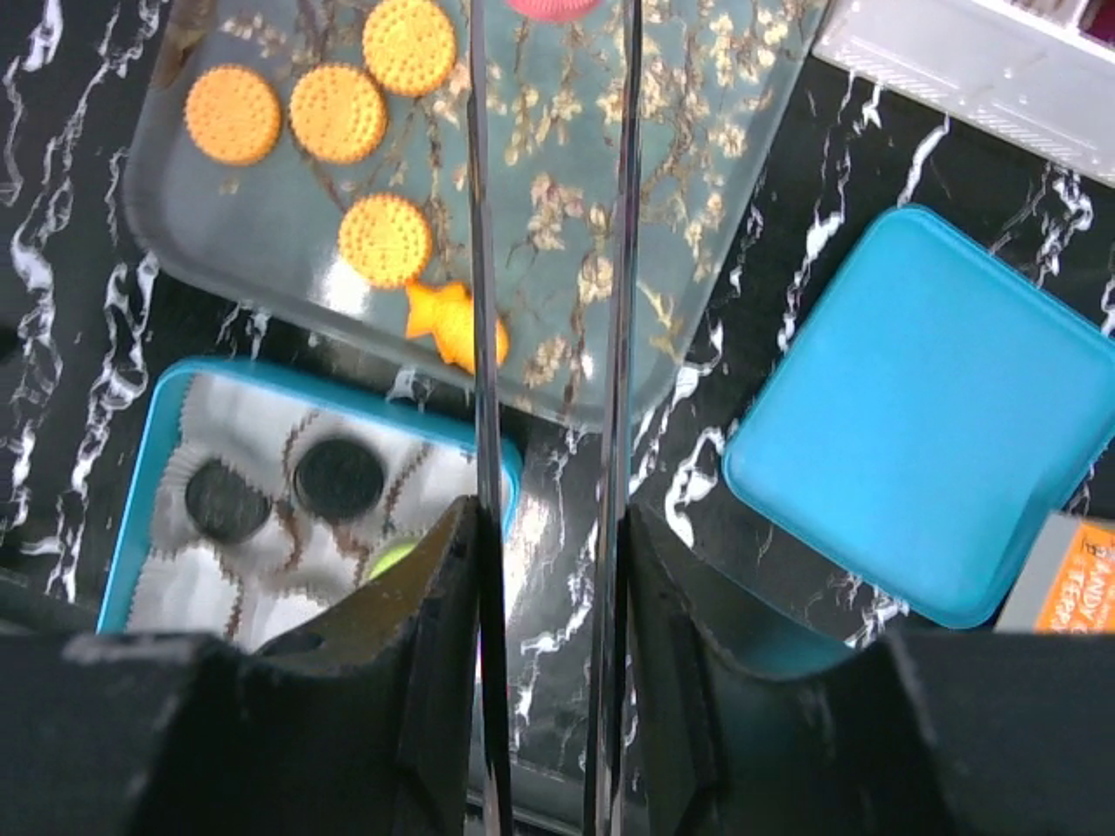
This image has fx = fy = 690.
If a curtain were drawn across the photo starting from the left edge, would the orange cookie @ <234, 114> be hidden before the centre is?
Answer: yes
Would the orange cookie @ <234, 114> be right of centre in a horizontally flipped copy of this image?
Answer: yes
